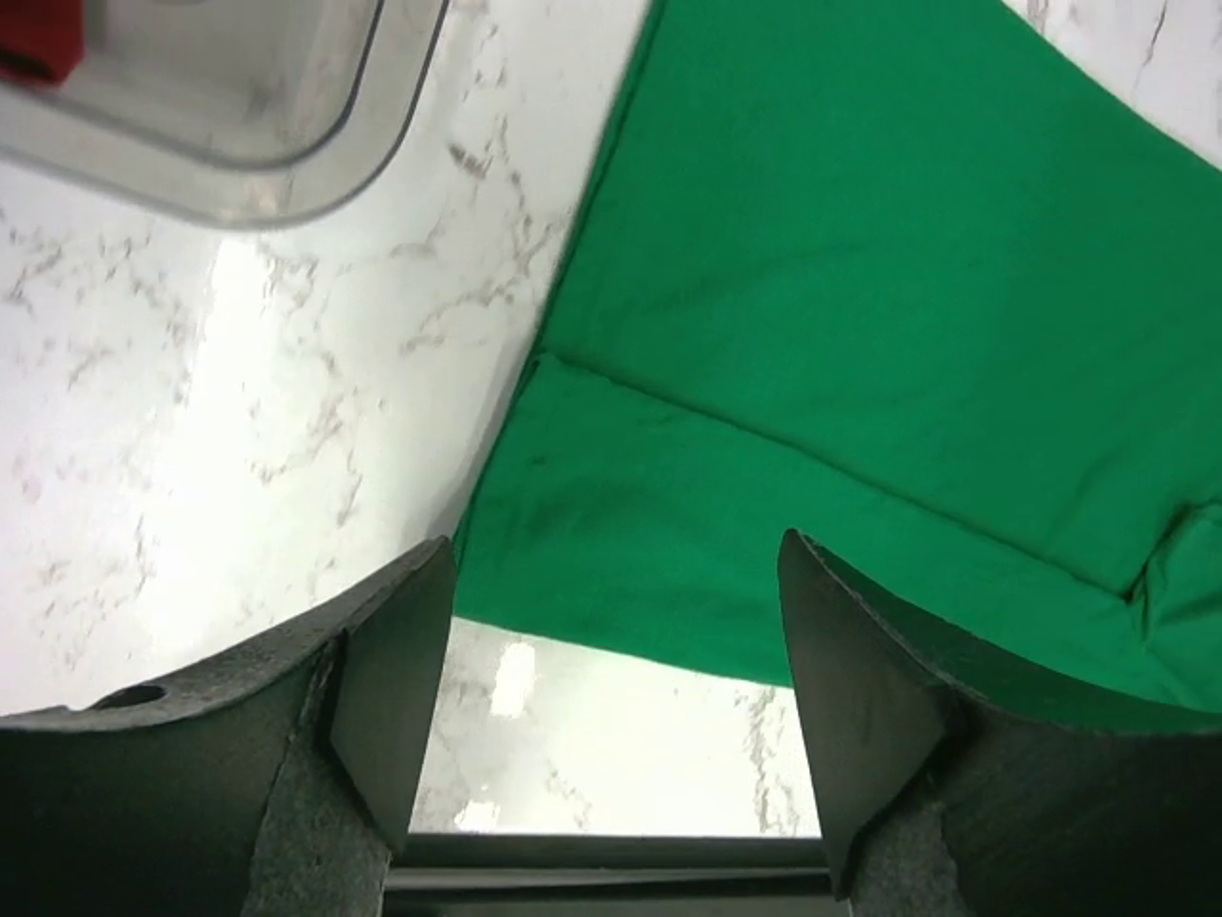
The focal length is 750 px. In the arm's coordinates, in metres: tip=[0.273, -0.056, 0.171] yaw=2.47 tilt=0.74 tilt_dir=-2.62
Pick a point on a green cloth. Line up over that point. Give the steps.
Green cloth: pixel (888, 291)
Going straight down, the gripper lands at: (488, 433)
Error right in the image ≈ 0.184 m
Error up in the image ≈ 0.055 m
Image right, in the arm's axes = (cos(yaw), sin(yaw)) = (cos(2.47), sin(2.47)) = (-0.783, 0.622)
Image up, in the arm's axes = (-sin(yaw), cos(yaw)) = (-0.622, -0.783)
Move = error right * image right + error up * image up = 0.184 * (-0.783, 0.622) + 0.055 * (-0.622, -0.783) = (-0.178, 0.071) m
Goal = tip + move = (0.273, -0.056) + (-0.178, 0.071) = (0.095, 0.015) m
Length of the move = sqrt((-0.178)^2 + 0.071^2) = 0.192 m
Lined up before the move (within 0.02 m)? 0.192 >= 0.02, so no
